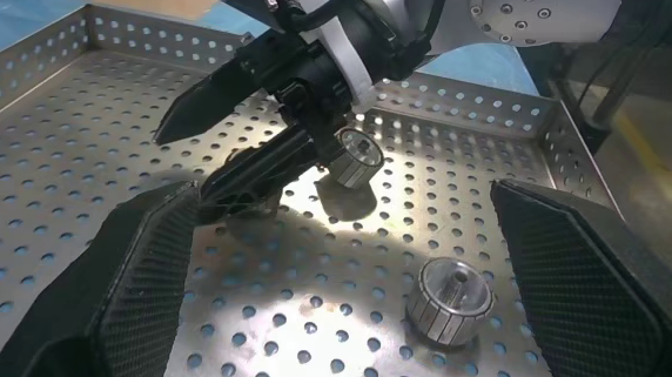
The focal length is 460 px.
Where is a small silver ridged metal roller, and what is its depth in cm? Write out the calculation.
Position in the image: (451, 300)
Edge pixels: (427, 336), (469, 267)
Size in the image = √((469 - 427)² + (336 - 267)²) = 81 px
True size ≈ 3.8 cm
Depth = focal length · true size / size in the image = 460 · 3.8 / 81 = 21.6 cm
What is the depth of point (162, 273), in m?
0.080
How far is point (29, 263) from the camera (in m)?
0.219
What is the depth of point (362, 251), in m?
0.251
